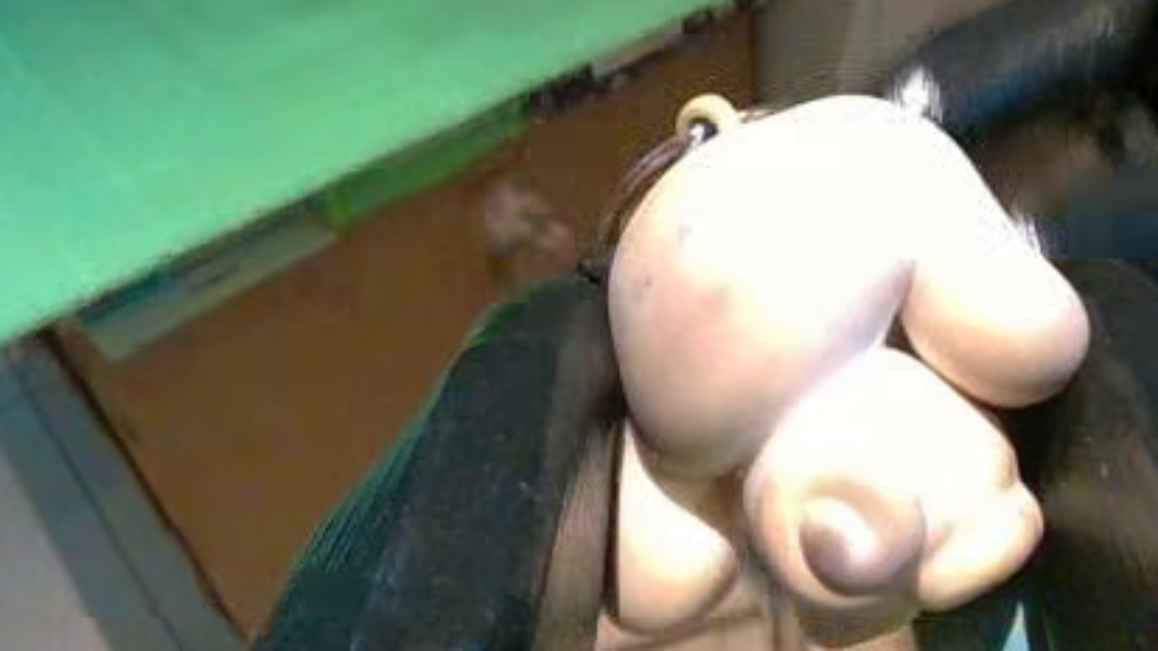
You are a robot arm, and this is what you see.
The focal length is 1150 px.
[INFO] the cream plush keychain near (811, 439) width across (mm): 33
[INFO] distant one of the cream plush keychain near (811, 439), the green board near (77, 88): green board
